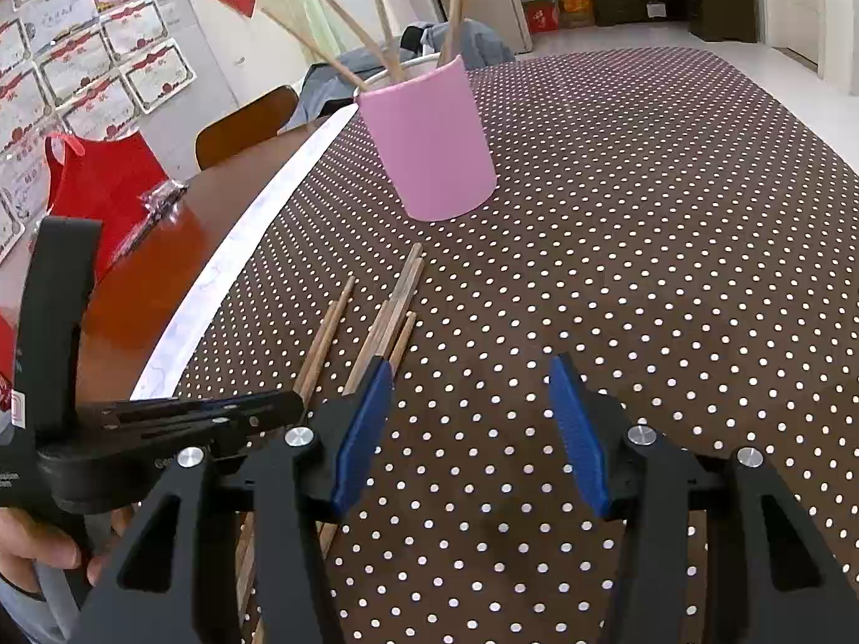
If this photo were flipped top-to-bottom, on which side of centre would the brown dotted cloth at [667, 231] be: right or left?

right

Suppose you tipped the photo onto its side so its top edge faced right. Which of the pink cup or the white strip would sit nearer the right edge?

the pink cup

Moving from the pink cup to the white strip, does the horizontal pixel coordinate increase?

no

To reach the white strip from the image centre, should the gripper move towards or away from the image's right edge?

away from

